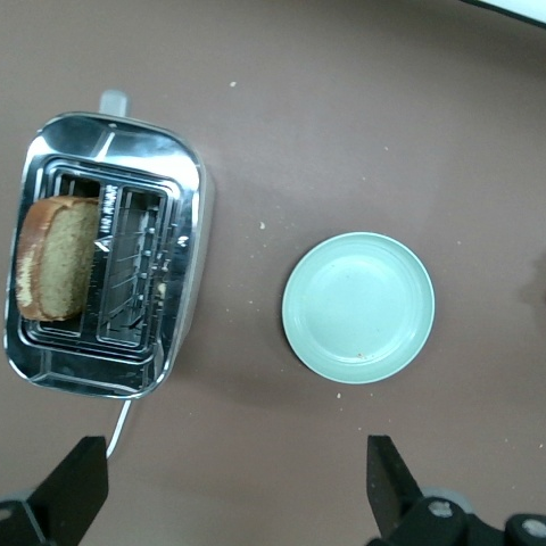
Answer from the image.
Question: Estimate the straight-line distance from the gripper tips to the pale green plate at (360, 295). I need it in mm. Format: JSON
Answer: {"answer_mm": 439}

